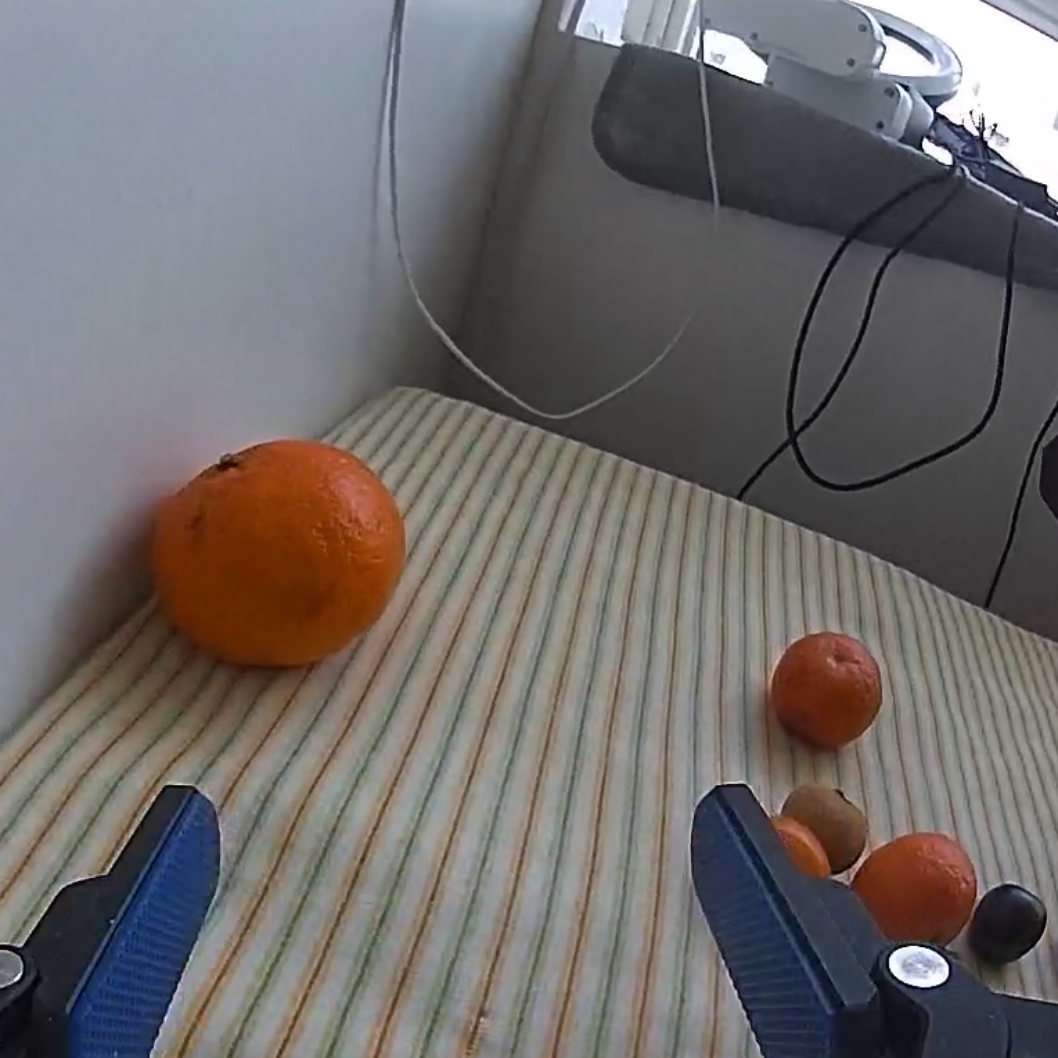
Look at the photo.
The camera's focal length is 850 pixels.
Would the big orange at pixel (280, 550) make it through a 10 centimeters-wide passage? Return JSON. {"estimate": true}
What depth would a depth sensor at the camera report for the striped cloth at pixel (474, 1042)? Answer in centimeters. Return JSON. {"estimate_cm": 15.8}
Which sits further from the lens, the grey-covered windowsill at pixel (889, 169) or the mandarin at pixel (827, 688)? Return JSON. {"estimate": "grey-covered windowsill"}
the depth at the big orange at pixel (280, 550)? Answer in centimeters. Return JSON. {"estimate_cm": 21.2}
